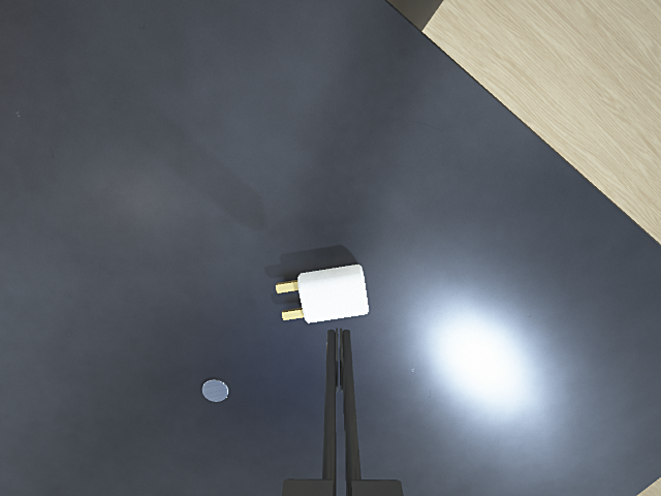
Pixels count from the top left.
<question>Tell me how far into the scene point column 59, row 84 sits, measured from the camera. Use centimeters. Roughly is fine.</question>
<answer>Approx. 19 centimeters.</answer>
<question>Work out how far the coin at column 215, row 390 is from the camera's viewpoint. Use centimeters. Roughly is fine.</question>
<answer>Approx. 25 centimeters.</answer>
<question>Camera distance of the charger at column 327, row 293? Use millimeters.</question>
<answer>Approx. 208 millimeters.</answer>
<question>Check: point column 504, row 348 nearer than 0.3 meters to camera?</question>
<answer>Yes.</answer>
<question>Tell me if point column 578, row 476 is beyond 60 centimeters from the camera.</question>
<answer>No.</answer>
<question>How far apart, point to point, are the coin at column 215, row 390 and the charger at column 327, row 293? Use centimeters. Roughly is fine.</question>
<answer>Approx. 13 centimeters.</answer>
